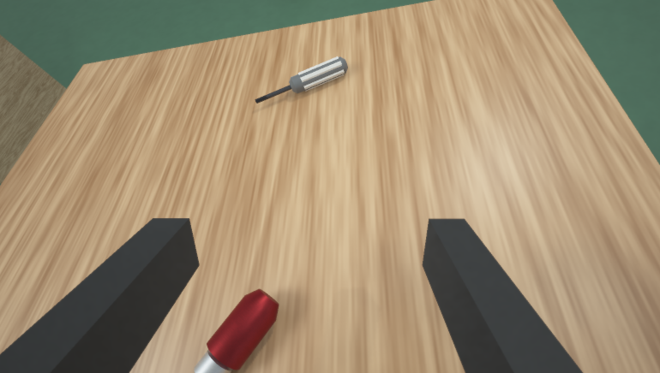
### Depth of the plug near [237, 338] from the viewer?
The distance from the camera to the plug near [237, 338] is 15.1 cm.

### Is the screwdriver near [312, 77] more distant from the camera than 15 cm? (Y/N)
Y

### Which is the more distant of the surface at [642, 24] and the surface at [476, 156]?
As for the surface at [642, 24] and the surface at [476, 156], the farther away is the surface at [642, 24].

### hey which is further back, the surface at [231, 167] or the surface at [28, 122]
Between the surface at [231, 167] and the surface at [28, 122], the more distant from the lens is the surface at [28, 122].

